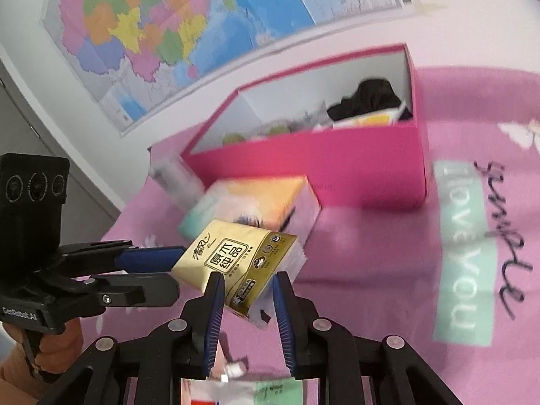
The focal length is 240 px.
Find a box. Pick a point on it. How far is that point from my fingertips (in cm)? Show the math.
Where the fingertips would meet: pixel (250, 283), depth ≈ 12.9 cm
Box: pixel (283, 205), depth ≈ 20.1 cm
Forward = object depth − fingertip depth = 20.1 − 12.9 = 7.2 cm
Right of the fingertips ≈ 2.7 cm
Down from the fingertips ≈ -4.6 cm
Distance = √(forward² + right² + down²) = √(7.2² + 2.7² + (-4.6)²) = 9.0 cm
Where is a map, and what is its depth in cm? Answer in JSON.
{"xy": [128, 47], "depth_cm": 43.2}
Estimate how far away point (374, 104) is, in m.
0.24
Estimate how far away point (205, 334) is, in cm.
7.4
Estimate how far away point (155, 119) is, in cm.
61.8
